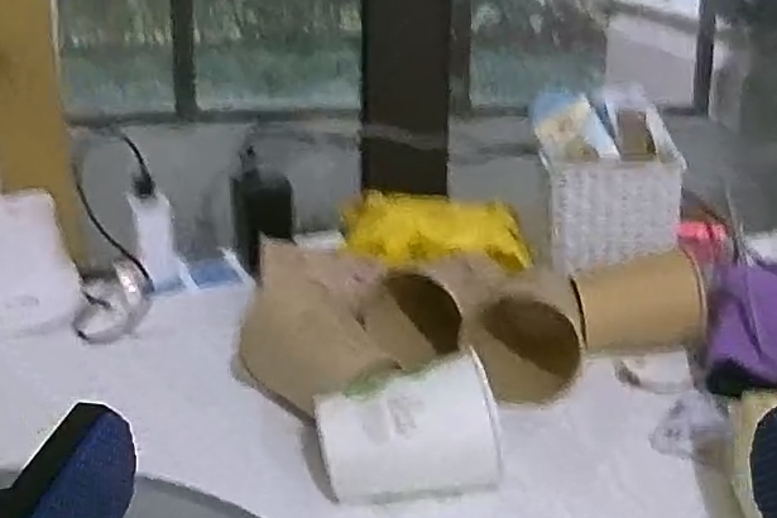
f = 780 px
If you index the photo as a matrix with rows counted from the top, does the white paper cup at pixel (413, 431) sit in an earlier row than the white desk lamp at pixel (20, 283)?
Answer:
No.
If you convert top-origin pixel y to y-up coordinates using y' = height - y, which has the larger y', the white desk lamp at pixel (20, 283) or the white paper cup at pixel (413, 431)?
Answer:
The white desk lamp.
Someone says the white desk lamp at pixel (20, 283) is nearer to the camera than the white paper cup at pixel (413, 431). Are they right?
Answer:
No.
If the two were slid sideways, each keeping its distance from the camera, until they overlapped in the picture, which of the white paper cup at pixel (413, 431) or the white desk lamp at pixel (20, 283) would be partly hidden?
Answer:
The white desk lamp.
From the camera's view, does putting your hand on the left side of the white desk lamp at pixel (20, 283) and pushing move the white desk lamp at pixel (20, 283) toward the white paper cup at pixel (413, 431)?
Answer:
Yes.
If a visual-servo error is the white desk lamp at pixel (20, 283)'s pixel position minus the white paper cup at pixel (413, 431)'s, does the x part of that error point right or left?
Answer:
Left.
